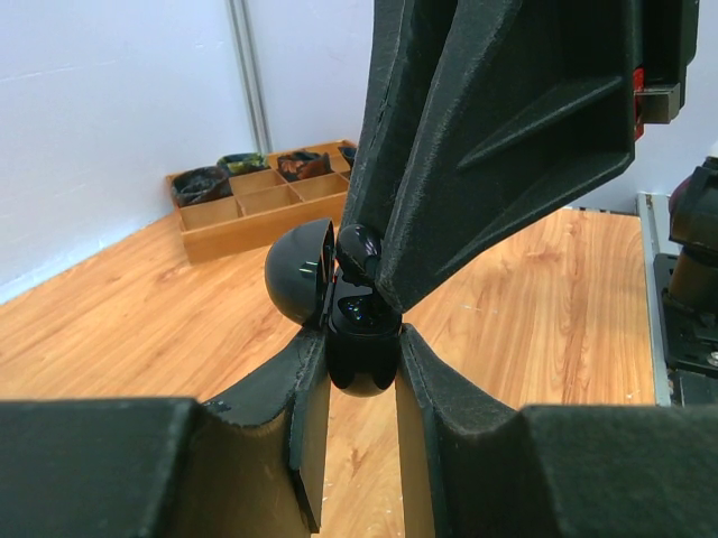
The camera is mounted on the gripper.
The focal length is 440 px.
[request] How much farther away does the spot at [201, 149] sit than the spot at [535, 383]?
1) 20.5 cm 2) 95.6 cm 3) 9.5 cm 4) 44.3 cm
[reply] 4)
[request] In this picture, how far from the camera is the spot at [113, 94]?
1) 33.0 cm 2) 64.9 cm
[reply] 2)
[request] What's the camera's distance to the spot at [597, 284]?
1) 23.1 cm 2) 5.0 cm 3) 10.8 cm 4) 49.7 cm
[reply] 4)
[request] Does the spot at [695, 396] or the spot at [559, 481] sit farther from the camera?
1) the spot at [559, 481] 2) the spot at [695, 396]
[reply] 2)
